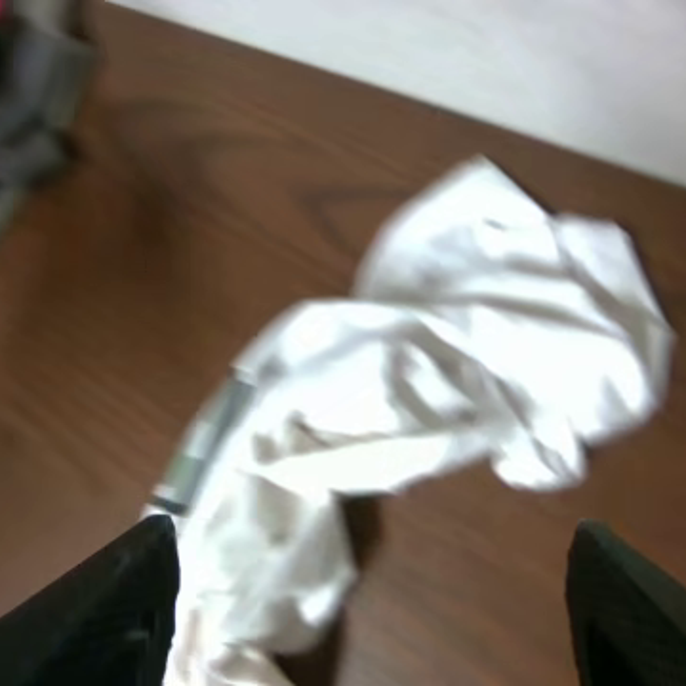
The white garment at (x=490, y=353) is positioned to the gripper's right.
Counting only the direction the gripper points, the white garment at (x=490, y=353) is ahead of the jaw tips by 0.265 m.
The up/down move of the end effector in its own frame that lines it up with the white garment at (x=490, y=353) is 0.091 m down.
